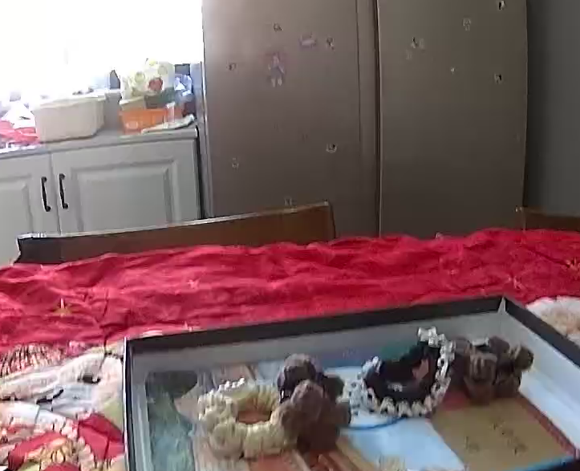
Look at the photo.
What depth does the camera see pixel (464, 175) at? Tell me briefly. The image puts pixel (464, 175) at a depth of 1.63 m.
Tell me the distance between pixel (413, 179) and pixel (481, 49). Tell me briefly. As the crow flies, pixel (413, 179) to pixel (481, 49) is 0.42 m.
From this vantage point, how far off is pixel (481, 49)? Answer in a sentence. From the look of it, pixel (481, 49) is 1.55 m from the camera.
Does pixel (496, 345) appear closer to the camera than pixel (413, 179) in this picture? True or false? True.
Measure the straight-line distance from pixel (436, 294) to pixel (91, 210). Tell me briefly. The distance of pixel (436, 294) from pixel (91, 210) is about 1.45 m.
How far is it from pixel (496, 345) over to pixel (150, 90)? Answer in a sentence. The actual distance between pixel (496, 345) and pixel (150, 90) is close to 1.75 m.
Looking at this photo, is pixel (91, 210) or pixel (436, 294) farther from where the picture was taken? Answer in a sentence. Seen from the camera, of pixel (91, 210) and pixel (436, 294) the further one is pixel (91, 210).
